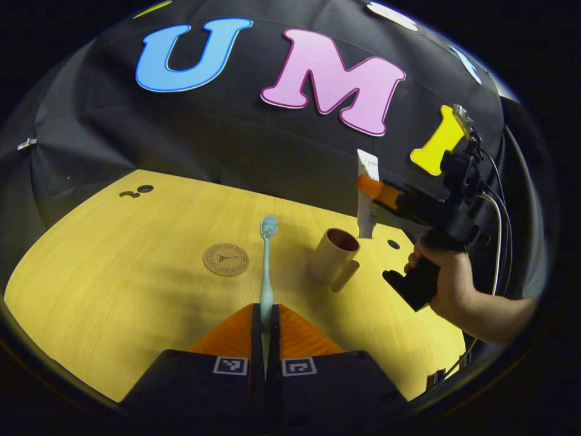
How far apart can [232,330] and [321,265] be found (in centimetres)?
28.8

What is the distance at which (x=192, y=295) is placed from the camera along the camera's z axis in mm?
255

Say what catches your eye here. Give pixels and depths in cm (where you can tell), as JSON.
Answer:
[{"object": "desktop", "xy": [123, 266], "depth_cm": 23.8}, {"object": "coaster", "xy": [226, 259], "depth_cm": 35.0}, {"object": "cup", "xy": [332, 257], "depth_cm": 34.4}, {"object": "toothbrush", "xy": [266, 260]}]

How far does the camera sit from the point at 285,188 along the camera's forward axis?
621 millimetres

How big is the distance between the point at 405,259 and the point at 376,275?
0.719 feet

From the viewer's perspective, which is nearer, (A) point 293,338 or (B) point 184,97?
(A) point 293,338

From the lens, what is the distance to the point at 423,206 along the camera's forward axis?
15.4cm

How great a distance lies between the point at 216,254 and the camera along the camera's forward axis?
1.154ft

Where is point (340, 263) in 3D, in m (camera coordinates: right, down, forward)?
(0.094, 0.095, 0.344)

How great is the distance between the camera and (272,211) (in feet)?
1.849

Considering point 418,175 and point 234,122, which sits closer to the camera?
point 234,122

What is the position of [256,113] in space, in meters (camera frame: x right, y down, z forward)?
(-0.079, -0.312, 0.436)

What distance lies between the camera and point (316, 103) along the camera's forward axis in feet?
1.413

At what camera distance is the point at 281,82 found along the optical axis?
1.235ft

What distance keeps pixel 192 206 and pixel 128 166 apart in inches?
13.63

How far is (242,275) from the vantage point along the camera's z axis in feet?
1.079

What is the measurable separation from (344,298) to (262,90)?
0.571m
